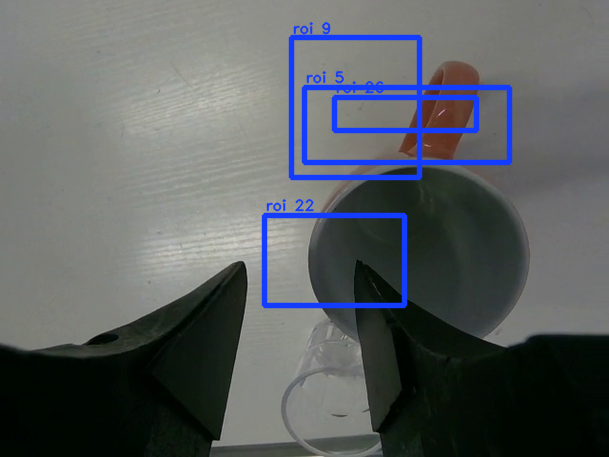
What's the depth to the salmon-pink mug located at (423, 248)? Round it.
9 inches

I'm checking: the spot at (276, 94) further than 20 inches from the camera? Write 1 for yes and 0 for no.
0

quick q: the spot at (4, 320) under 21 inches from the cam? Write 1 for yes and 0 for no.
1

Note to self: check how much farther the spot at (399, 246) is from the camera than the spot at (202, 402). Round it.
5 inches

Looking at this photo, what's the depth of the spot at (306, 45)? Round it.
9 inches

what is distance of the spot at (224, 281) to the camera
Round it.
5 inches

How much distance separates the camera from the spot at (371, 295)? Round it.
4 inches

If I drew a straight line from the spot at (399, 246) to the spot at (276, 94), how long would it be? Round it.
5 inches

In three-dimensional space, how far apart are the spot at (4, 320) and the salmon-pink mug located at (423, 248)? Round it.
13 inches

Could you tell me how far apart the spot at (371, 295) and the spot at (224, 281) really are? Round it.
2 inches

